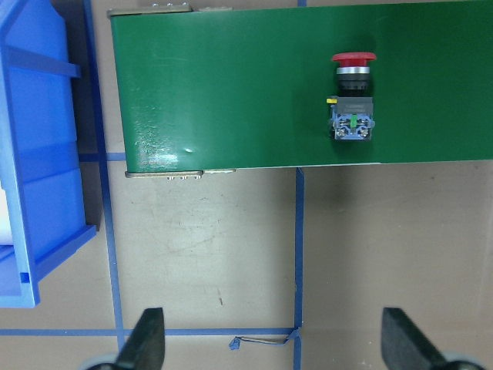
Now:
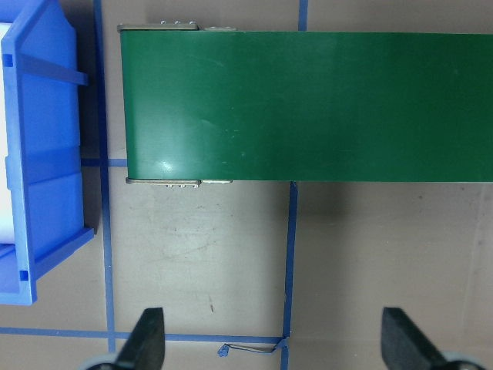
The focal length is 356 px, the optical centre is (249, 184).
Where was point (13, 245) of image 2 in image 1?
[12, 247]
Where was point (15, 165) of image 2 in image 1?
[8, 163]
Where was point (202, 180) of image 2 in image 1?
[204, 171]
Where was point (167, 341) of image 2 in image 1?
[176, 337]
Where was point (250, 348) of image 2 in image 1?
[262, 339]
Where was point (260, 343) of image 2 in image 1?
[272, 334]
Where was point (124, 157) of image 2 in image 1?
[122, 151]
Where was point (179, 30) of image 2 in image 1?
[171, 12]
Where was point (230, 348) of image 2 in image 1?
[242, 341]
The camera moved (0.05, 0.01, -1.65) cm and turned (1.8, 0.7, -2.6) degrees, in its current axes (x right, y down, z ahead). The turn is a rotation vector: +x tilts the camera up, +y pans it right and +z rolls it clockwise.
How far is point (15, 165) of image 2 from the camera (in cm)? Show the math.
In image 1: (8, 163)
Lens distortion: small
Without the rotation = (8, 163) rotated by (-1.8, -0.7, 2.6) degrees = (3, 163)
Parallax in x = 3 - 15 = -12 px
Pixels from centre = 3 - 249 = -246 px
Depth = (focal length * move right - pixels from centre * move ahead) / parallax = (356 * 0.05 - (-246) * (-1.65)) / (-12) = (17.8 - 405.9) / (-12) = -388.1 / (-12) = 32.3 cm
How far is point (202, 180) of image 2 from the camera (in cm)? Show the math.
In image 1: (204, 171)
Lens distortion: small
Without the rotation = (204, 171) rotated by (-1.8, -0.7, 2.6) degrees = (200, 180)
Parallax in x = 200 - 202 = -2 px, too small to triangulate
Estimated depth: about 38.3 cm
